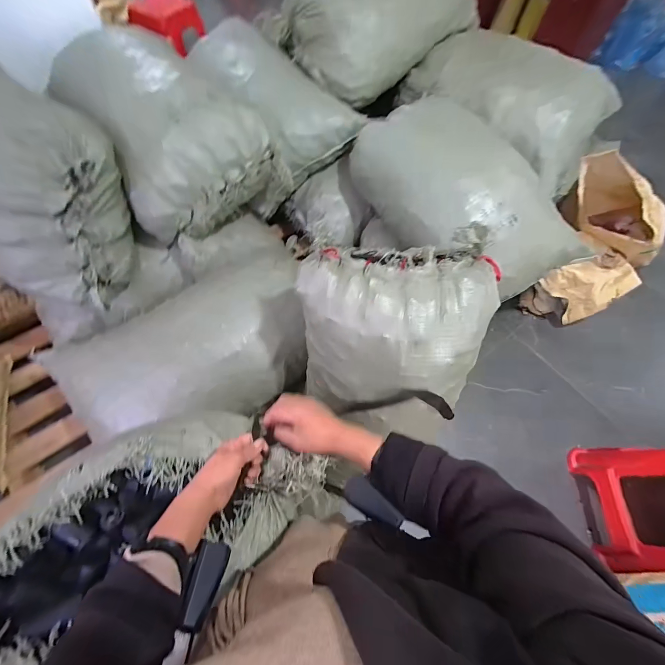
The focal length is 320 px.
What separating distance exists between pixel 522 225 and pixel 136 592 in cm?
115.3

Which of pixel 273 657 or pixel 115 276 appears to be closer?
pixel 273 657

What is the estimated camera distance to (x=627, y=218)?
1632mm

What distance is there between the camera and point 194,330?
2.897 feet

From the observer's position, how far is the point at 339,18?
1.13 m

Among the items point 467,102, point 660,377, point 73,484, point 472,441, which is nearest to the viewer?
point 73,484

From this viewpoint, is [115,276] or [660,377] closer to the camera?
[115,276]

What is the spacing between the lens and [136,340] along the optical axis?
0.87m

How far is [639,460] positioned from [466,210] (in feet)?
3.20

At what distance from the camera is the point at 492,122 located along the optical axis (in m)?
1.23

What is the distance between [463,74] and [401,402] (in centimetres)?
134.6

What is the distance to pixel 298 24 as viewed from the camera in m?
1.21

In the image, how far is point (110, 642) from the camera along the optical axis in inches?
9.99

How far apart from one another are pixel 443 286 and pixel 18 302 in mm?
1604

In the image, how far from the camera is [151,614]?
0.914 feet

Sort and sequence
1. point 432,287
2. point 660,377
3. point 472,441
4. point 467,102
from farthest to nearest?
point 660,377, point 467,102, point 472,441, point 432,287

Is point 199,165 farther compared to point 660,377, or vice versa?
point 660,377

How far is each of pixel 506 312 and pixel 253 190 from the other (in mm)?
1274

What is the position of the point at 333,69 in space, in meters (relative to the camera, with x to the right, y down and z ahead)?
(0.005, -1.014, 1.229)

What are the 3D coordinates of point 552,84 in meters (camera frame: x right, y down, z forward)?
(0.764, -0.859, 1.104)

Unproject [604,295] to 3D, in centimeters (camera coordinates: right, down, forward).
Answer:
(118.5, -16.0, 138.8)

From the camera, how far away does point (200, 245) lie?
108.7 cm

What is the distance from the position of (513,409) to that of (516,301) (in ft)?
1.80
